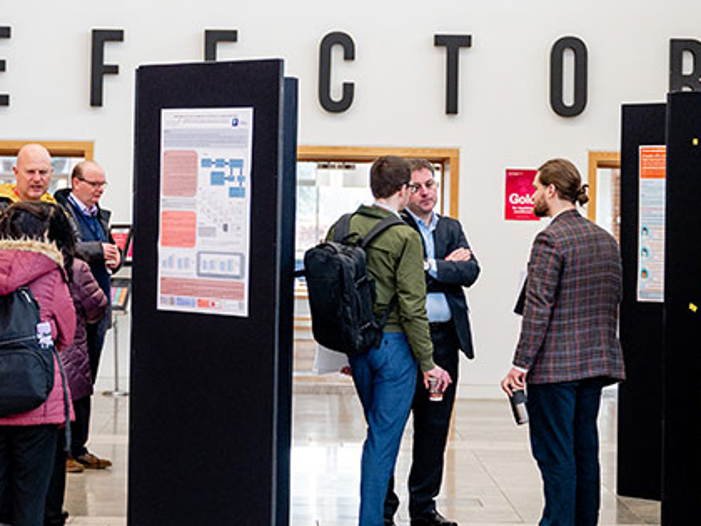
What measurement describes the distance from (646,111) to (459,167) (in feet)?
14.0

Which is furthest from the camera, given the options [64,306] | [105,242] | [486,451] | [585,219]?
[486,451]

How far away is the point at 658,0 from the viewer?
11.4 meters

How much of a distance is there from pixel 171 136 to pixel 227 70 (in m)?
0.37

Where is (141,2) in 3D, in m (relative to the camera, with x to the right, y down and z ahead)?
(-1.59, -1.98, 11.37)

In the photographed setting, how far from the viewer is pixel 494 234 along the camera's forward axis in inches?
455

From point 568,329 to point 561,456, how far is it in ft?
1.67

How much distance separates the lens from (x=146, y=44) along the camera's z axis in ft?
37.3

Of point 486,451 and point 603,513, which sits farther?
point 486,451

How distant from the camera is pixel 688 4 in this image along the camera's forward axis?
11442mm

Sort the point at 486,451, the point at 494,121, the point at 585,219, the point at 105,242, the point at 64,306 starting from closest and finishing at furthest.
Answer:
the point at 64,306
the point at 585,219
the point at 105,242
the point at 486,451
the point at 494,121

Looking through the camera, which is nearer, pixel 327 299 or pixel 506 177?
pixel 327 299

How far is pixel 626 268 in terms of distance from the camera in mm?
7378

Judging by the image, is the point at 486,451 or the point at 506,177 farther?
the point at 506,177

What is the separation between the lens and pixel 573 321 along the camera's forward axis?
579 centimetres

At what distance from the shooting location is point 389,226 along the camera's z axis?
592 cm

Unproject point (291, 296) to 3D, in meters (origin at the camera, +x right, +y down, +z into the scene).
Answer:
(-0.23, 0.13, 5.82)

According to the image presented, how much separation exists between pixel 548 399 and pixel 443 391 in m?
0.50

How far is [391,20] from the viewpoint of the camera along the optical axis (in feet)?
37.5

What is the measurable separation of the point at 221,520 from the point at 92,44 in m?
6.53

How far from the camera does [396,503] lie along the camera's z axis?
637 centimetres

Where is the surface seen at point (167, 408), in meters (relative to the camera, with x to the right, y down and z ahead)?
(-0.69, 0.54, 5.68)

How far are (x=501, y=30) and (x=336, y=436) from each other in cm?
379
